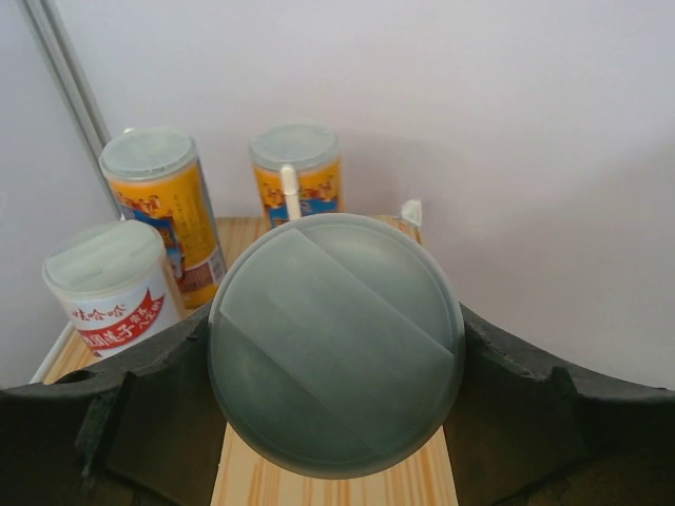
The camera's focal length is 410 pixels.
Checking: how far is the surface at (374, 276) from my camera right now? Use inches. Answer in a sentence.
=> It's roughly 4.1 inches from the lens.
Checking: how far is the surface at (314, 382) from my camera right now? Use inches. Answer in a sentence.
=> It's roughly 3.8 inches from the lens.
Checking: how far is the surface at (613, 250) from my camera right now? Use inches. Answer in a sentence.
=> It's roughly 19.5 inches from the lens.
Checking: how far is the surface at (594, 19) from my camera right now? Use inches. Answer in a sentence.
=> It's roughly 14.2 inches from the lens.
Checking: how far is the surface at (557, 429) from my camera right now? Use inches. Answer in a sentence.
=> It's roughly 2.4 inches from the lens.
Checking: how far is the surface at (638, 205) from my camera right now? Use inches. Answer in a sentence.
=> It's roughly 17.8 inches from the lens.
